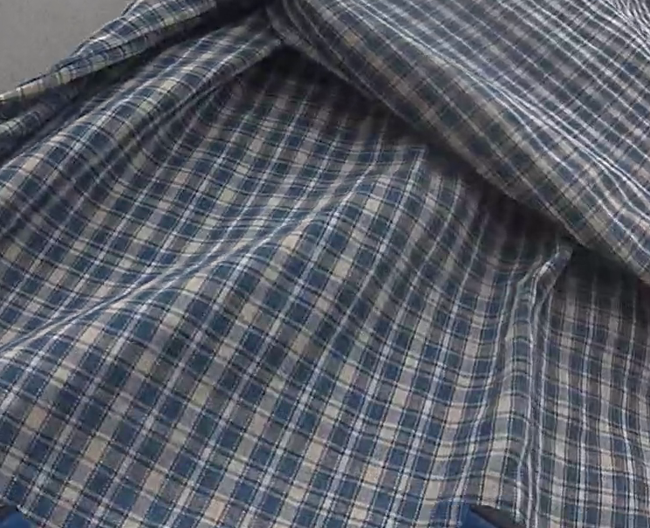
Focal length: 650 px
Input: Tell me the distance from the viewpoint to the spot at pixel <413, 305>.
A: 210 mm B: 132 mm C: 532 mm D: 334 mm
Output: A
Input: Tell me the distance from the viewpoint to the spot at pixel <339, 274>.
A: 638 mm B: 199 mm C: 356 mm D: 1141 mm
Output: B
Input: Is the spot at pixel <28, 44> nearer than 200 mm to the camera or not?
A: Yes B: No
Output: B
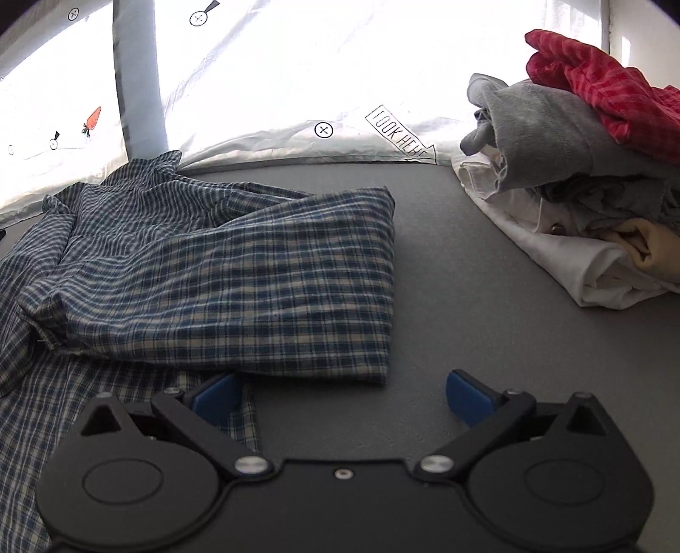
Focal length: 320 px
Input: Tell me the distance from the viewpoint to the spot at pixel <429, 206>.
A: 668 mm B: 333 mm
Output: B
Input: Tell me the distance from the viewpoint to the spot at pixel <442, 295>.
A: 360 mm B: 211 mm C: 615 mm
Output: B
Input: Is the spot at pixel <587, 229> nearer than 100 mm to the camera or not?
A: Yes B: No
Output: B
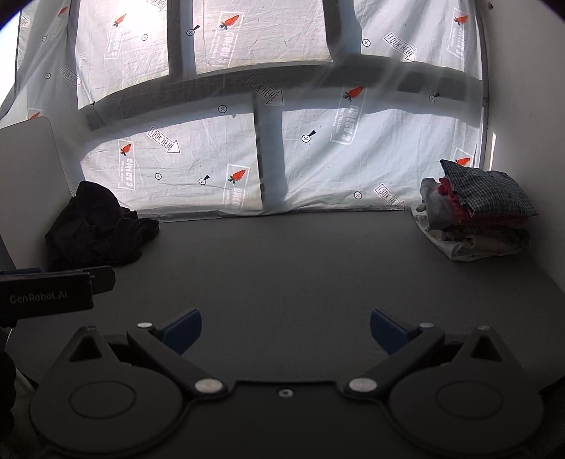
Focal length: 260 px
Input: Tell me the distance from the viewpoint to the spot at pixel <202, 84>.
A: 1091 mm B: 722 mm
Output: B
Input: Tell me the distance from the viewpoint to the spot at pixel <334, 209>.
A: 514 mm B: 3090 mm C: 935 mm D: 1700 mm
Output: C
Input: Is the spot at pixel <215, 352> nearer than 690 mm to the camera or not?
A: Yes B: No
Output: A
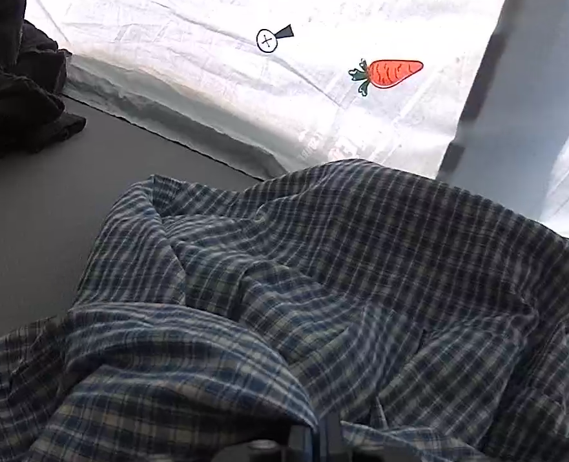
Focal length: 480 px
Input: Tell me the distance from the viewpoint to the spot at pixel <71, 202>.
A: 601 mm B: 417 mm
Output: B
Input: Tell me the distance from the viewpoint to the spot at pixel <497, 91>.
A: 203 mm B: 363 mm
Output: B
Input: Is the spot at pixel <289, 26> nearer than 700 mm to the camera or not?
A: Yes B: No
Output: A
